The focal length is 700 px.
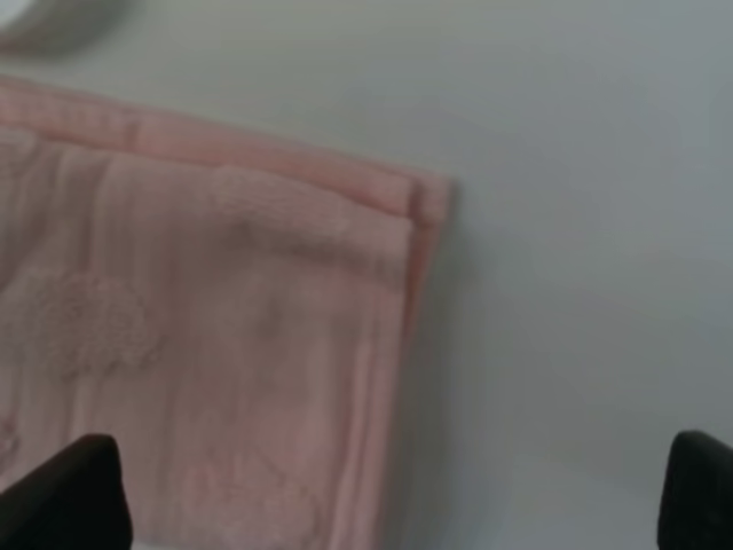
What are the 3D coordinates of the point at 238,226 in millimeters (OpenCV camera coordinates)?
(-38, -15, 202)

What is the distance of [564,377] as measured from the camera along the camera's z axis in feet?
0.70

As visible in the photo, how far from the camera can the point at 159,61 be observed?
20.1 cm

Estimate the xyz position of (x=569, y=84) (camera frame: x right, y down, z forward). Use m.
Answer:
(0.058, -0.056, 0.204)

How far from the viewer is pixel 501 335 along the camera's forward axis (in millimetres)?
212

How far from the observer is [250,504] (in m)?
0.21

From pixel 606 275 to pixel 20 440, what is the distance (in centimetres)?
18.4

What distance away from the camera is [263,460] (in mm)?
212

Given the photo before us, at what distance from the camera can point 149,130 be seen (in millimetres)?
202

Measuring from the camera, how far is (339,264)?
206 mm

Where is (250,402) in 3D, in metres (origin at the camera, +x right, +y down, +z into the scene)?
(-0.036, 0.038, 0.211)

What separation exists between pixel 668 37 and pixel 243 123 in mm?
125

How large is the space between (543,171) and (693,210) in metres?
0.05

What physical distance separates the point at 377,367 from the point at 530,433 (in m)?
0.05

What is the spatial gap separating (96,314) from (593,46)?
0.538 ft

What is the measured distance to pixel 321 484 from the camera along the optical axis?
0.701 feet

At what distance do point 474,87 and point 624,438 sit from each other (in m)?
0.12

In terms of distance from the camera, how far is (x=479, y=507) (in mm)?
219
